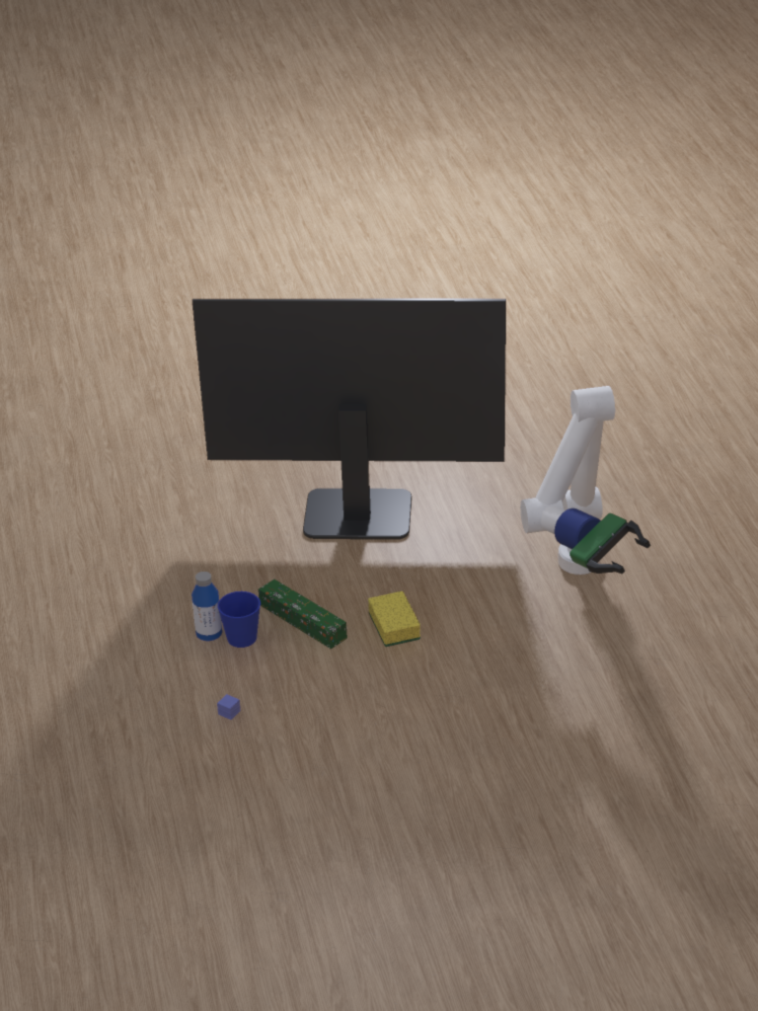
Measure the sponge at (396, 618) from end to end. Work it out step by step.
Actual span ≈ 8.0 cm
Endpoints: (374, 623), (415, 614)
Span in pixels = sqrt((415 - 374)^2 + (623 - 614)^2) = 42 px
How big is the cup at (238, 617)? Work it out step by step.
Actual span ≈ 10.6 cm
Endpoints: (238, 591), (238, 647)
Span in pixels = 647 - 591 = 56 px
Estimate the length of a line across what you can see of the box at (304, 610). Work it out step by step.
Actual span ≈ 5.7 cm
Endpoints: (295, 626), (310, 600)
Span in pixels = sqrt((310 - 295)^2 + (626 - 600)^2) = 30 px
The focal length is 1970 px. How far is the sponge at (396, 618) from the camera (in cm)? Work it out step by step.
Distance from the camera = focal length * actual span / span in pixels = 1970 * 8.0 / 42 = 375.2 cm
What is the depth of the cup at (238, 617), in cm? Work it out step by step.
Distance from the camera = focal length * actual span / span in pixels = 1970 * 10.6 / 56 = 372.9 cm
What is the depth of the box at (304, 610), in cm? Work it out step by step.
Distance from the camera = focal length * actual span / span in pixels = 1970 * 5.7 / 30 = 374.3 cm
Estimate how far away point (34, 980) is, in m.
3.115
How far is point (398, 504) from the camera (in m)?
4.109
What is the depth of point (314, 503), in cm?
412.1
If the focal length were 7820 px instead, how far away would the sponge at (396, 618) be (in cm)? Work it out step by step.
Distance from the camera = focal length * actual span / span in pixels = 7820 * 8.0 / 42 = 1489.5 cm
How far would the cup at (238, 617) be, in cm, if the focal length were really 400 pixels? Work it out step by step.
Distance from the camera = focal length * actual span / span in pixels = 400 * 10.6 / 56 = 75.7 cm
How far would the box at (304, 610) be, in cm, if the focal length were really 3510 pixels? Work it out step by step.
Distance from the camera = focal length * actual span / span in pixels = 3510 * 5.7 / 30 = 666.9 cm
